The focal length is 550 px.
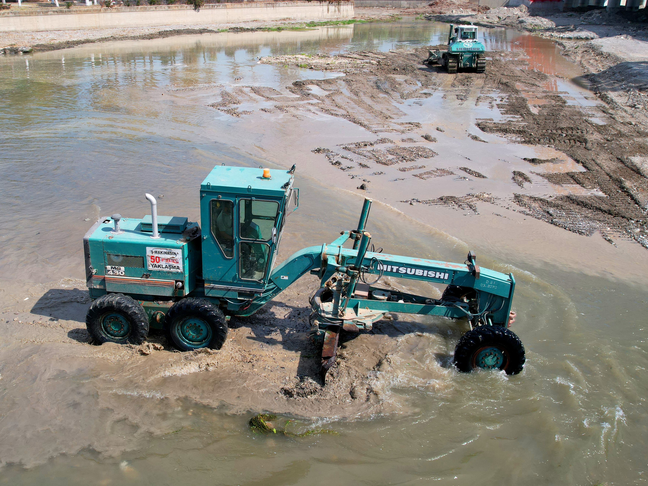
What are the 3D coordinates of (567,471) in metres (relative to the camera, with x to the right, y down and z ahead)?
(2.56, 2.41, 5.69)

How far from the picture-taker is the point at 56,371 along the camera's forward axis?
22.4 feet

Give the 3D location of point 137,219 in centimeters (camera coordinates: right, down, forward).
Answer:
(-295, -38, 866)

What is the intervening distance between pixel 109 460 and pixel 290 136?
13735 mm

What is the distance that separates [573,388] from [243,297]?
174 inches

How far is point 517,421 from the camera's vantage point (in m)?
6.37

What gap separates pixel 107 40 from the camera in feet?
142

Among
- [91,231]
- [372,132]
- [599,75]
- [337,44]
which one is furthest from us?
[337,44]

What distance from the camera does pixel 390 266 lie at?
6966 millimetres

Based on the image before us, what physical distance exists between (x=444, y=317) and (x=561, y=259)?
3.40 metres

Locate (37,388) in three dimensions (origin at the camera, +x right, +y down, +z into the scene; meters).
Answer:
(-3.41, 1.74, 6.54)

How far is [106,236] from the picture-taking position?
7.05 meters

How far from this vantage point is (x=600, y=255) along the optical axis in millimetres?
10558

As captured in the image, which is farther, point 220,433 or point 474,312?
point 474,312

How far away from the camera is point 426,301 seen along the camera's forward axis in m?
7.55

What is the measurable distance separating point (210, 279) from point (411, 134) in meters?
12.6

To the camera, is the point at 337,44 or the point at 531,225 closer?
the point at 531,225

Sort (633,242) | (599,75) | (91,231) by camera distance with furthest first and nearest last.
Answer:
1. (599,75)
2. (633,242)
3. (91,231)

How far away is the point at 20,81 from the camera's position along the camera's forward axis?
1052 inches

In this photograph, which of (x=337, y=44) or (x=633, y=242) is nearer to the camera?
(x=633, y=242)

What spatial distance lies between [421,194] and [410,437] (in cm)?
810

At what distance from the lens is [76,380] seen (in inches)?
264

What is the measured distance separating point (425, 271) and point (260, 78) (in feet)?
74.8
